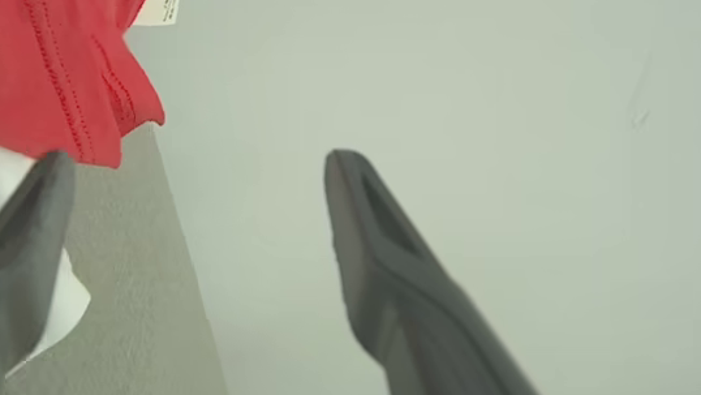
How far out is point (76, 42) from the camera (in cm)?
18.5

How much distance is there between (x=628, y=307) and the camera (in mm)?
935

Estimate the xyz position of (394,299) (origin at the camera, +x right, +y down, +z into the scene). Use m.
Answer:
(0.005, 0.012, 0.082)

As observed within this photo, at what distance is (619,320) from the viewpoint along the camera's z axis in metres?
0.949

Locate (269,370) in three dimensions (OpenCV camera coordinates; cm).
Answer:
(-11.8, 25.4, 93.4)

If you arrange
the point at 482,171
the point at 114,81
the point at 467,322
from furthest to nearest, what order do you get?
the point at 482,171 > the point at 114,81 > the point at 467,322

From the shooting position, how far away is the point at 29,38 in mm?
170

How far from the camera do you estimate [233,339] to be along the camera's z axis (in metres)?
0.878

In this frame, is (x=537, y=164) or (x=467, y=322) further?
(x=537, y=164)

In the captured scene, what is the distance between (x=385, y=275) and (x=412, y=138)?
650 mm

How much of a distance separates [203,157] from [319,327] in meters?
0.323

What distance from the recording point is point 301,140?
27.81 inches

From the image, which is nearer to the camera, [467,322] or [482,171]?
[467,322]

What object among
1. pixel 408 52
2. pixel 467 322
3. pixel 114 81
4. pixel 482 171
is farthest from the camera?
pixel 482 171

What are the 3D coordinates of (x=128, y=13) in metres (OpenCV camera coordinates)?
(-0.087, -0.073, 0.236)

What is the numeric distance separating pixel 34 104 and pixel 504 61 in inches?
22.47

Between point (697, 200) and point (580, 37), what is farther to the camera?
point (697, 200)

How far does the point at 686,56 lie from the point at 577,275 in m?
0.305

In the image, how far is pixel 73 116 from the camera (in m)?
0.197

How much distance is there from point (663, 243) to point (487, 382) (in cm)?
87.5

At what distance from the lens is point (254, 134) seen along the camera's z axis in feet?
2.268

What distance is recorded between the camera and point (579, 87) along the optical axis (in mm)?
716

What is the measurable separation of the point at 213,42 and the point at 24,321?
57.0cm
